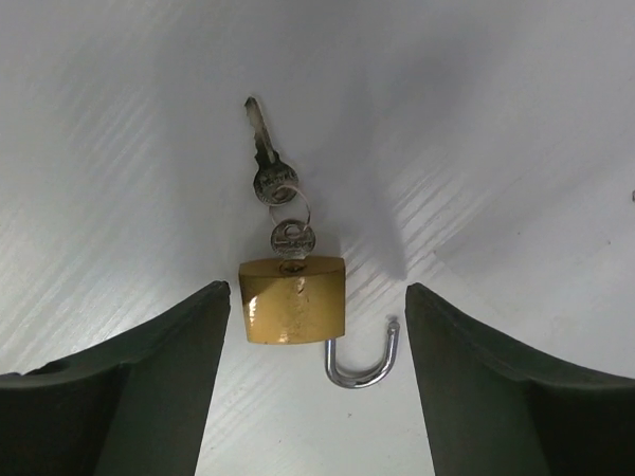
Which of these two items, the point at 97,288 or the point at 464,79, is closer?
the point at 464,79

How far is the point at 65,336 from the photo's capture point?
0.160 meters

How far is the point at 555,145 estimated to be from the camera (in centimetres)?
13.5

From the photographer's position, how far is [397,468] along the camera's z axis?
20.8 cm

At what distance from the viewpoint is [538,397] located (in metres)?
0.055

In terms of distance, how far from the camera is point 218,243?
0.145m

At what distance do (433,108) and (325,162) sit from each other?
38 millimetres

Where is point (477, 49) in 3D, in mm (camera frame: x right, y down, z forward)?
(47, -56, 120)

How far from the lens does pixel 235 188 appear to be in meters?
0.136

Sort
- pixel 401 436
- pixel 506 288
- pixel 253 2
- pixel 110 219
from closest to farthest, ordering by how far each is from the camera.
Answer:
pixel 253 2
pixel 110 219
pixel 506 288
pixel 401 436

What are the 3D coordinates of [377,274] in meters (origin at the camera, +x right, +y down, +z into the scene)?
(0.022, 0.014, 0.154)

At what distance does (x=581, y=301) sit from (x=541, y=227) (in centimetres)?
4.4

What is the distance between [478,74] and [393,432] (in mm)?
160

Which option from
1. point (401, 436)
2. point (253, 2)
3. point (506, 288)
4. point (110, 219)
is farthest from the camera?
point (401, 436)

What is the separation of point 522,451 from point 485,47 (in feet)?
0.354

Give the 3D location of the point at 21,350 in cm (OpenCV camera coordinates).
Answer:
(-11.7, 4.4, 16.2)

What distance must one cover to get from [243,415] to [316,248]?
0.298 feet

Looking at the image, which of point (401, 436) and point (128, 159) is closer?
point (128, 159)

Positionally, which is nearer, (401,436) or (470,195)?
(470,195)

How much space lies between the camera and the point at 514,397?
6.2cm

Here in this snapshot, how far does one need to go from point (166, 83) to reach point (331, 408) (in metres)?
0.148

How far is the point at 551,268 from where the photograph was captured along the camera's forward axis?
0.157 meters

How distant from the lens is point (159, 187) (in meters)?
0.135
